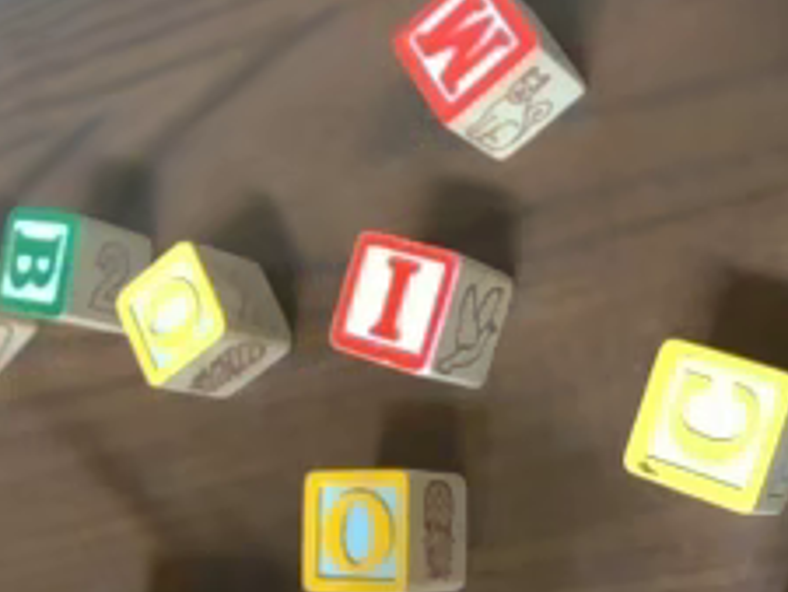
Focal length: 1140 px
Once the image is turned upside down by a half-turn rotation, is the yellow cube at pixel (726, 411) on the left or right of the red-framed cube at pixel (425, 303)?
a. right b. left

b. left

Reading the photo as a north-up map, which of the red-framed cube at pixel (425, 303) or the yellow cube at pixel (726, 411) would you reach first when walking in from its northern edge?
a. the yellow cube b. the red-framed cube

b. the red-framed cube

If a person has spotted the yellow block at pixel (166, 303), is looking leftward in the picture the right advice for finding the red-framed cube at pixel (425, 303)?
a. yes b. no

b. no

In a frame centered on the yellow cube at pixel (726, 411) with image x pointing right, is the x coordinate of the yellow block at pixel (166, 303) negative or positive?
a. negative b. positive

a. negative

